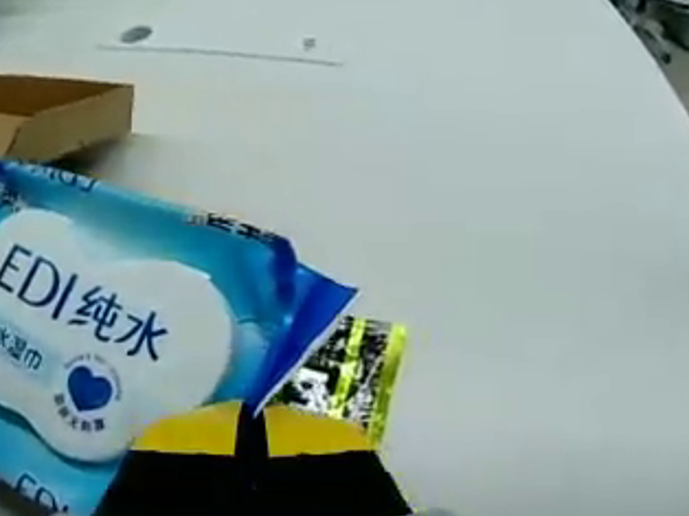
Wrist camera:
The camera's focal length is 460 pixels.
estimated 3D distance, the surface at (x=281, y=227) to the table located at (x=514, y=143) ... 21.9 cm.
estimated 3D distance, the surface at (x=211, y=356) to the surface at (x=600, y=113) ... 46.2 cm.
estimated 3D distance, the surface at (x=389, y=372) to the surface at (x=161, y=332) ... 14.9 cm.
